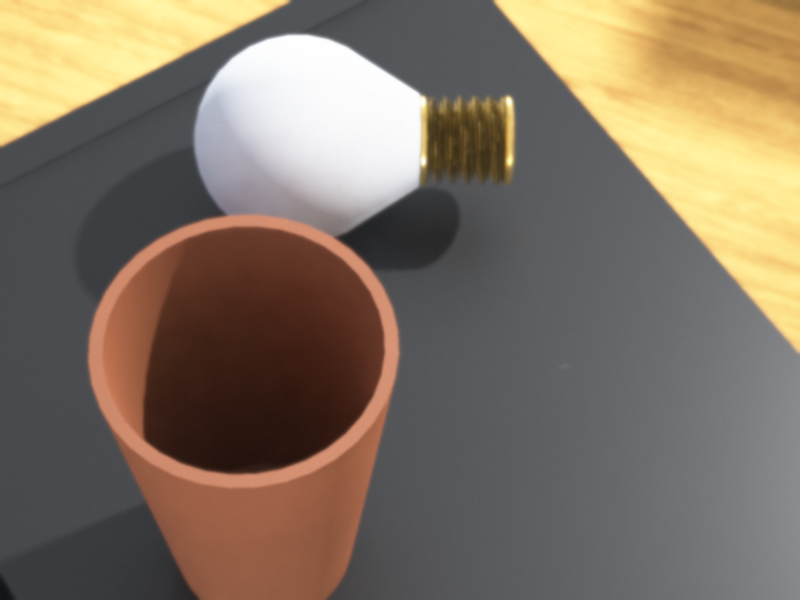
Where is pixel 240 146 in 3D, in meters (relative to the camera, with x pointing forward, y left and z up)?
(0.499, 0.043, 0.041)

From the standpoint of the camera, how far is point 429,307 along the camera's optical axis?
0.532m

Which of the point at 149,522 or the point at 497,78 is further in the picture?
the point at 497,78

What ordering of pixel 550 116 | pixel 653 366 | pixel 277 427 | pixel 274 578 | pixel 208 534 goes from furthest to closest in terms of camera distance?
pixel 550 116, pixel 653 366, pixel 277 427, pixel 274 578, pixel 208 534

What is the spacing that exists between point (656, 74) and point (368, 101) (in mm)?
1655

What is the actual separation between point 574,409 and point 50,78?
5.464 feet

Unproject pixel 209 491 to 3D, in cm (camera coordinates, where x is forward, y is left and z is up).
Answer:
(38.9, 4.0, -4.0)

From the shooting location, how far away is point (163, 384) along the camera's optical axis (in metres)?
0.447

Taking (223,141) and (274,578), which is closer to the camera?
(274,578)

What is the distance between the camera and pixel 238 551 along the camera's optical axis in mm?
426

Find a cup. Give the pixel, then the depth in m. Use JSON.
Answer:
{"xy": [248, 395], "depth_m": 0.473}

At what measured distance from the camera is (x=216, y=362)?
457mm

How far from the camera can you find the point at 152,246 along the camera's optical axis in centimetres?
41.3

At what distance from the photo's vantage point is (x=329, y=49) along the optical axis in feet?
1.675

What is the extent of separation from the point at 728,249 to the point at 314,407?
1.583 m

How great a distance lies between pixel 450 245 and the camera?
0.542 meters

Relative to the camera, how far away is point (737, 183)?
204.9 centimetres
